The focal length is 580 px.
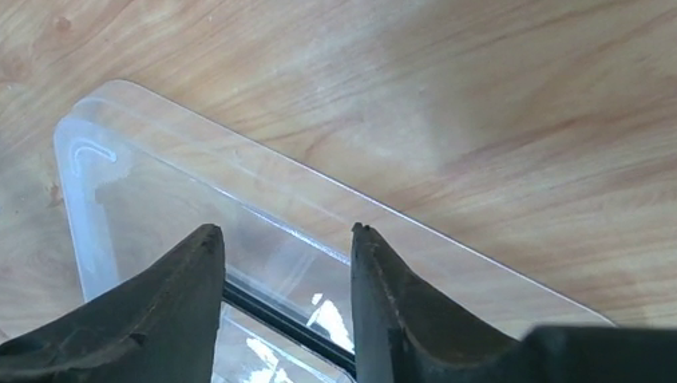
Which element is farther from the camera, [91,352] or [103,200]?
[103,200]

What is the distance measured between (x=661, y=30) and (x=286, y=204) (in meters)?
0.12

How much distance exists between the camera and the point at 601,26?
12.5cm

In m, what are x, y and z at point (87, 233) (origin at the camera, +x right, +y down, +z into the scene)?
(-0.127, 0.021, 0.282)

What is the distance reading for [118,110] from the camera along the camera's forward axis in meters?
0.21

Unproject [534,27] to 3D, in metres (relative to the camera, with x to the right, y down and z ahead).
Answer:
(0.044, -0.037, 0.131)

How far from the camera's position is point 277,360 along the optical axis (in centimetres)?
27.4

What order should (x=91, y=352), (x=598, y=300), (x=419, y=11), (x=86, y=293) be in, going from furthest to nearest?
(x=86, y=293) → (x=598, y=300) → (x=419, y=11) → (x=91, y=352)

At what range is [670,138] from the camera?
0.13 m

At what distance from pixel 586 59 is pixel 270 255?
133 mm

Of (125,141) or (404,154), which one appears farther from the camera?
(125,141)

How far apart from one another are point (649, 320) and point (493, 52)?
86 mm

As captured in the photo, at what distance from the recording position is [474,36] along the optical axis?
13.9 centimetres

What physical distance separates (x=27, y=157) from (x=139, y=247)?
0.07 metres

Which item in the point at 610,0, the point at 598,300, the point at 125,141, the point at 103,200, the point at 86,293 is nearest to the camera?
the point at 610,0

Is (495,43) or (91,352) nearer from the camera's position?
(91,352)

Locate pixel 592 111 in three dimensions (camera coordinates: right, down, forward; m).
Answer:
(0.059, -0.019, 0.137)

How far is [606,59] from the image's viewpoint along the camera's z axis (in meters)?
0.13

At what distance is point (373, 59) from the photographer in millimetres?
155

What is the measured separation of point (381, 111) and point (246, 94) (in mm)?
47

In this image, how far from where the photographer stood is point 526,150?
15.1 centimetres

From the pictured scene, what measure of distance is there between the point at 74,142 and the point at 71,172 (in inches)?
0.82

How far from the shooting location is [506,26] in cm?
13.4
